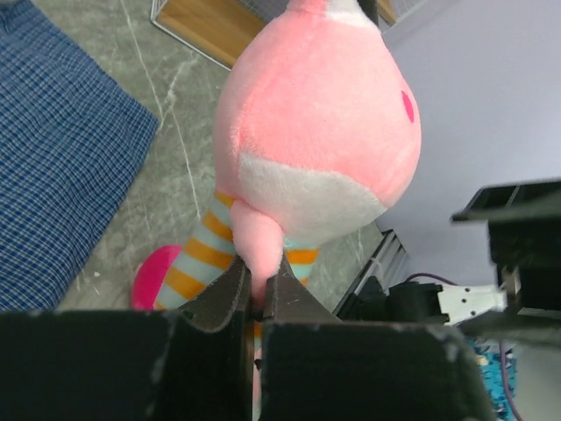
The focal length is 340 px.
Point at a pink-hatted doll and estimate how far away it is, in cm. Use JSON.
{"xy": [318, 124], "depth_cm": 10.9}
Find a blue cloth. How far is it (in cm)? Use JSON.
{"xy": [76, 136], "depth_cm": 34.8}
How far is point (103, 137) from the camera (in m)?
0.368
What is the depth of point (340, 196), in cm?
12.1
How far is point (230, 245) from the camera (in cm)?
14.2
